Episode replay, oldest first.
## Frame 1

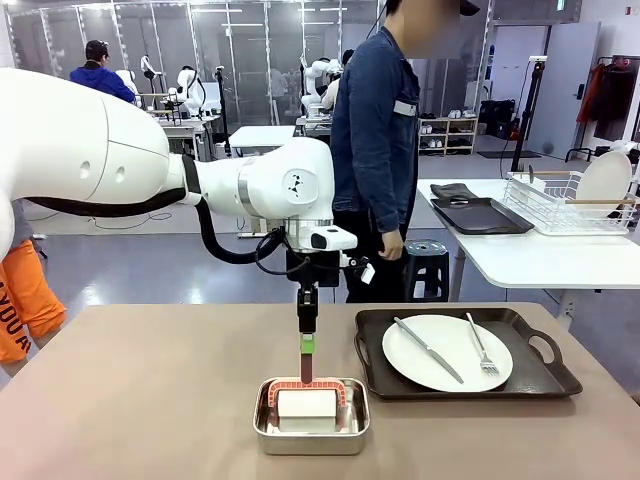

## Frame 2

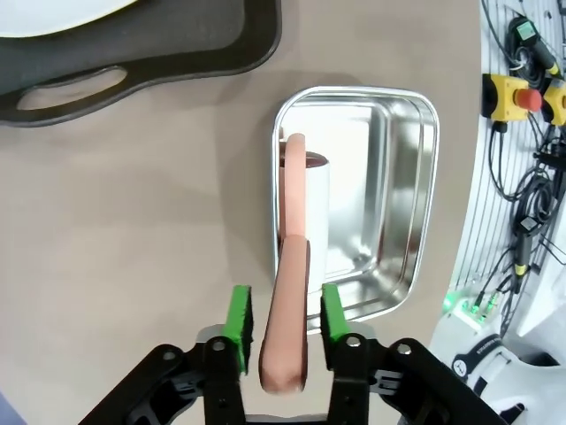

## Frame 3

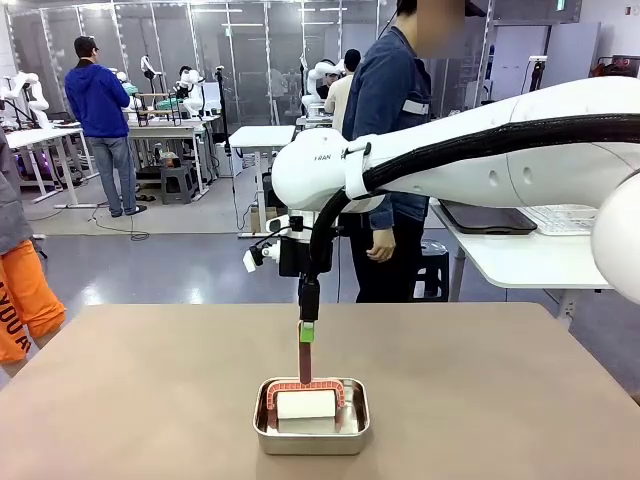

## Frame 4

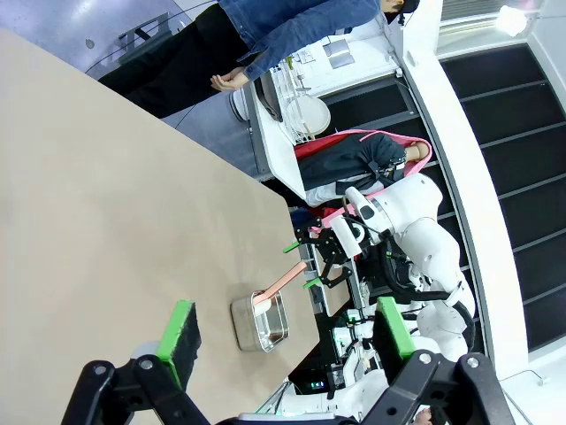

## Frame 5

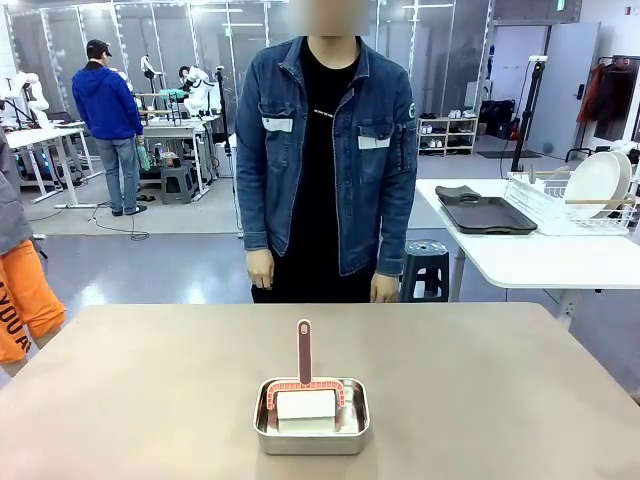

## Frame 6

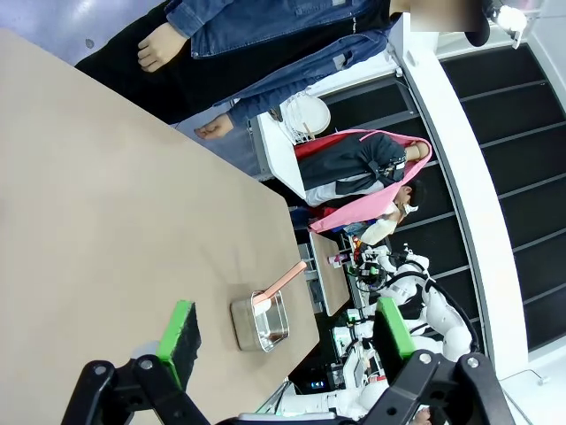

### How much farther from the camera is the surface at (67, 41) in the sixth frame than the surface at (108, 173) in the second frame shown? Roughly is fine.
1043 millimeters.

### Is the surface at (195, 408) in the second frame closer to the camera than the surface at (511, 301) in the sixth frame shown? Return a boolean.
True

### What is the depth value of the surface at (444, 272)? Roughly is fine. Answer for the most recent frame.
4504 millimeters.

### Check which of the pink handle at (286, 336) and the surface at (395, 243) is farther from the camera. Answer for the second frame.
The surface at (395, 243).

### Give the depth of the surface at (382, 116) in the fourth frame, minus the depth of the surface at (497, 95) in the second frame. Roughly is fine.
4419 millimeters.

